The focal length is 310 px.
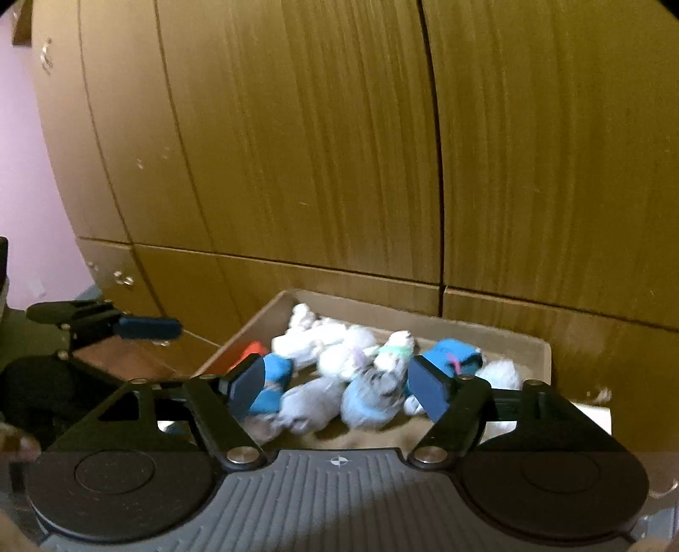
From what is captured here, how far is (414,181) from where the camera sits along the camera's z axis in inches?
10.19

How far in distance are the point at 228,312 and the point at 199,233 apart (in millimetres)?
151

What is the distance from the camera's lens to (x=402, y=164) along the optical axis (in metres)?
0.254

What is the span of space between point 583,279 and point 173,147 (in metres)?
0.506

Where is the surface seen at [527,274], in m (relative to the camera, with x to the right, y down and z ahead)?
(0.171, -0.010, 0.248)

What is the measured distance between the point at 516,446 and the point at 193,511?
0.205 ft

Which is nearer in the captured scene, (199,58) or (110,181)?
(199,58)

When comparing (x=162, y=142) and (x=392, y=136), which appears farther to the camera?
(x=162, y=142)

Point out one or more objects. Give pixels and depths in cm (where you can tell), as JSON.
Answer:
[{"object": "cardboard box", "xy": [539, 352], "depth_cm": 26.3}, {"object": "pink wall", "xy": [25, 169]}]

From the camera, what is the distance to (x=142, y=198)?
486 millimetres

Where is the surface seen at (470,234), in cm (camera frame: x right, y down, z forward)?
(11.7, -4.4, 26.0)

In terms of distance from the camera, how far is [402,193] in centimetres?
27.1

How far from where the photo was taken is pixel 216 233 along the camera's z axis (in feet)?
1.407

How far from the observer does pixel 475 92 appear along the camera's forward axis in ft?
0.628

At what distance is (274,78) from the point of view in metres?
0.256

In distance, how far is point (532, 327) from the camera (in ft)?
0.891

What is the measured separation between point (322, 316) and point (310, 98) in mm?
252

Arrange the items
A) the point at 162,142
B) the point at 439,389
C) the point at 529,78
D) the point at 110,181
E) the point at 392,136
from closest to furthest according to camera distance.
1. the point at 439,389
2. the point at 529,78
3. the point at 392,136
4. the point at 162,142
5. the point at 110,181
